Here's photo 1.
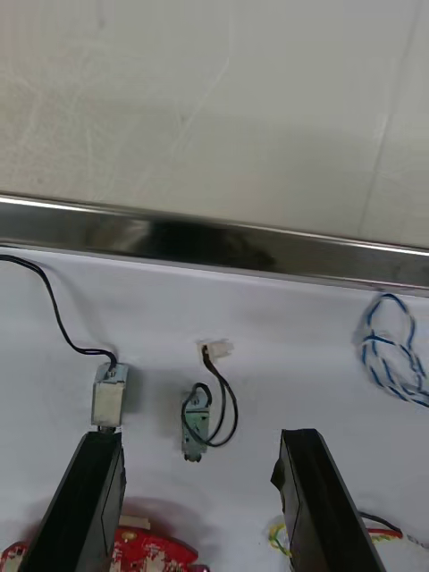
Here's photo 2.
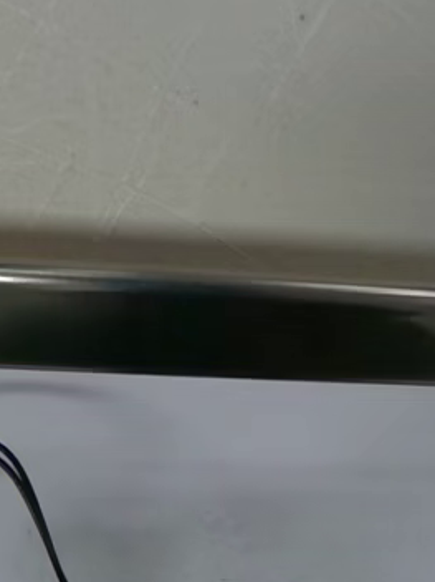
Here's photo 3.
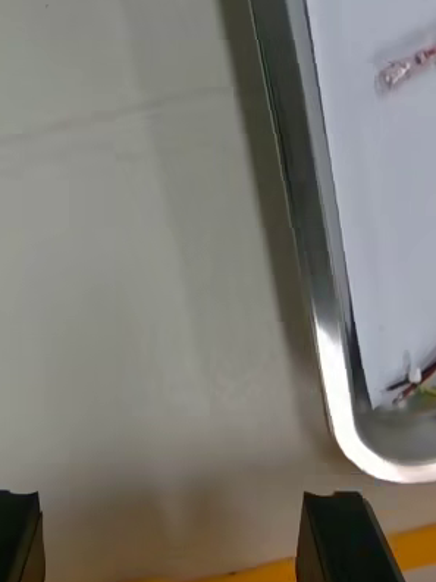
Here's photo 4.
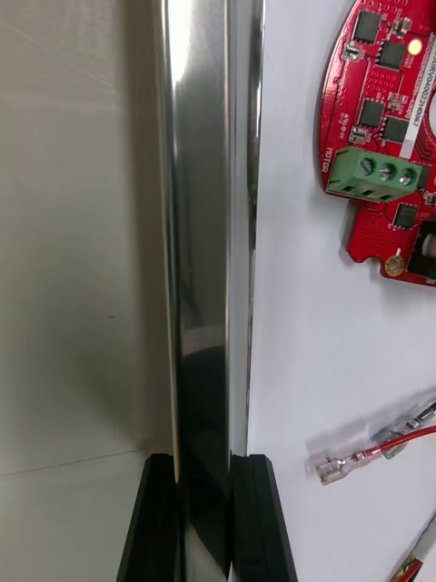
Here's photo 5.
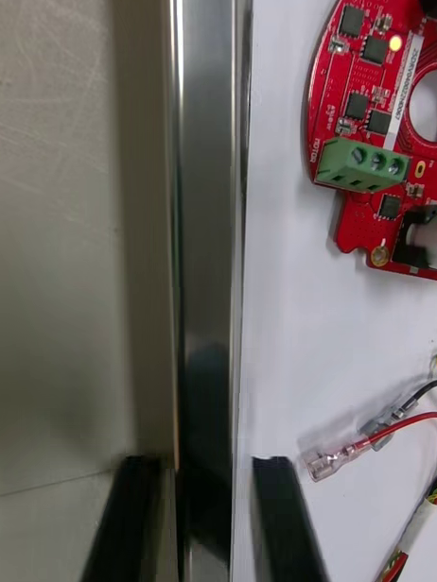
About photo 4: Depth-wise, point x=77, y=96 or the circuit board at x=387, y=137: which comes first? It's point x=77, y=96.
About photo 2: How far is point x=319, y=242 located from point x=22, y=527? Looks like 2.8 inches.
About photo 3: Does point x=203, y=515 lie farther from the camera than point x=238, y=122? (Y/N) Y.
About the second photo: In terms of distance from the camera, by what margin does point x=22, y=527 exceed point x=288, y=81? By about 0.9 inches.
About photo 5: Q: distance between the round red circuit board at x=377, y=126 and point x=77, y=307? ~3.7 inches
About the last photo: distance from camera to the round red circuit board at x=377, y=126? It's roughly 4.0 inches from the lens.
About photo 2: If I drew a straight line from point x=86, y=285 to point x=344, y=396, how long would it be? Somewhere around 2.2 inches.
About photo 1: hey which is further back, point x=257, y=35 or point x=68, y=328 The farther one is point x=68, y=328.
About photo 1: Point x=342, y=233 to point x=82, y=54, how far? Straight line: 3.9 inches.
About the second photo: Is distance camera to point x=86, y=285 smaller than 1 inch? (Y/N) N.
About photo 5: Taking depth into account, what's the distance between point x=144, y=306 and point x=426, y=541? About 6.7 inches.
